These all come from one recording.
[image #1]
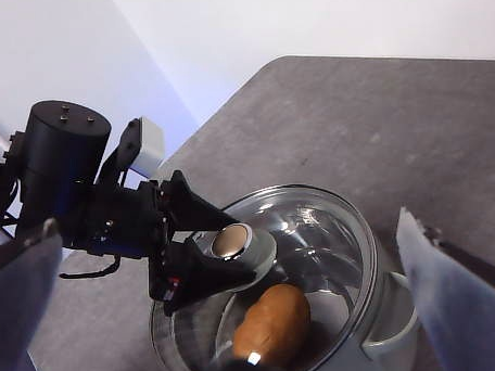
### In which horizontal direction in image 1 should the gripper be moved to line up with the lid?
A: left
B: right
B

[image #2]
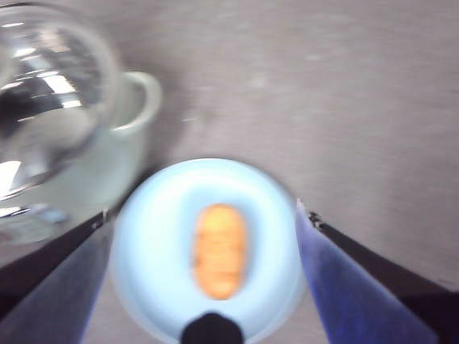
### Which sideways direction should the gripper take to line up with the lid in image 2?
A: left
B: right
A

